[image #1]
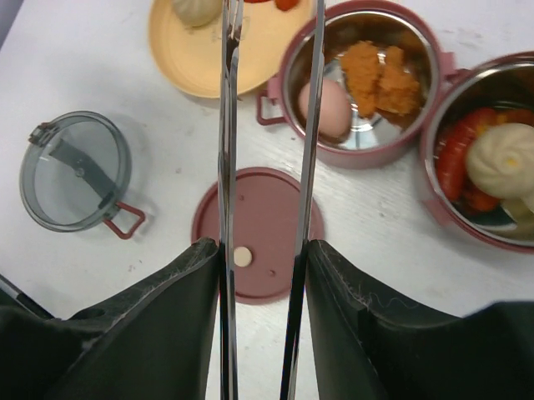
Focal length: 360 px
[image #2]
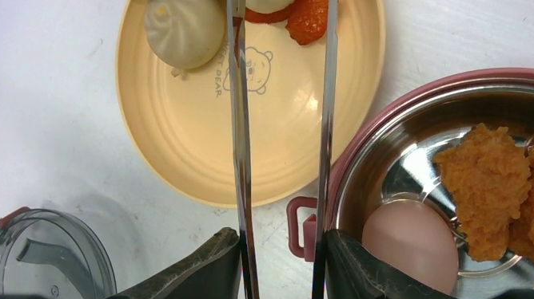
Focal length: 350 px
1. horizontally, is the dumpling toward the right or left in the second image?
Left
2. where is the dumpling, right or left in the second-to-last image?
Right
